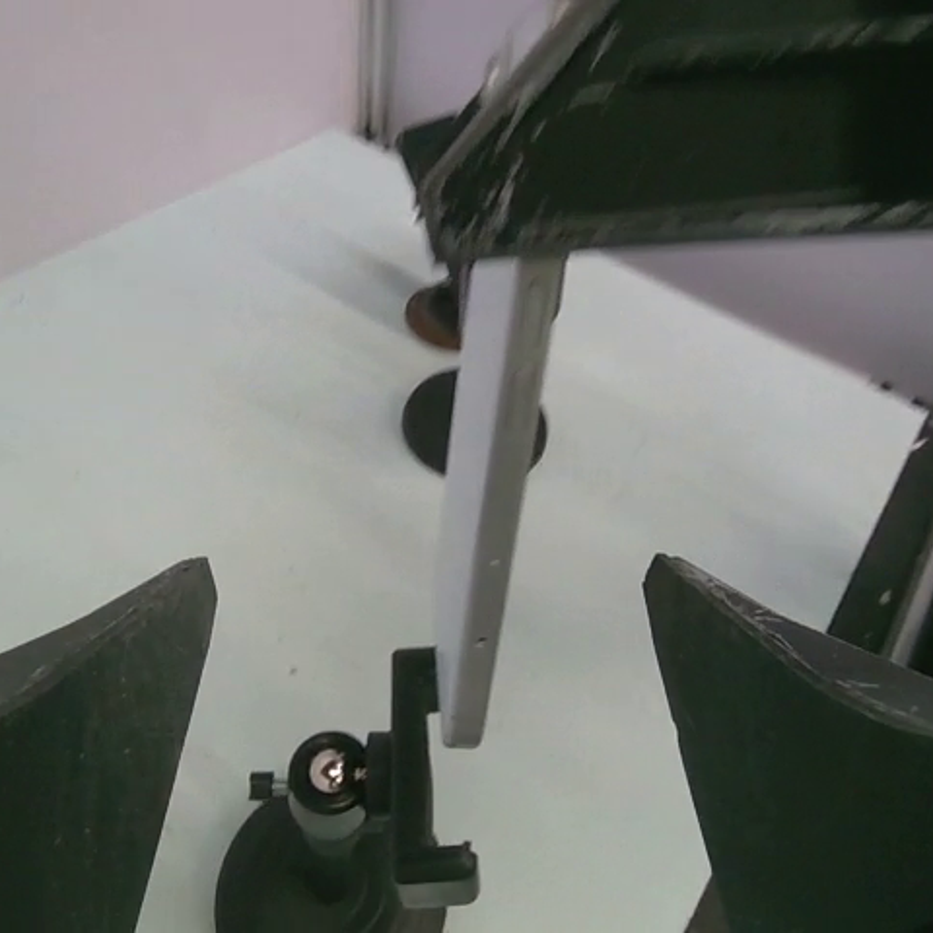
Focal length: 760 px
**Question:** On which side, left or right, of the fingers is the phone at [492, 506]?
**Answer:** right

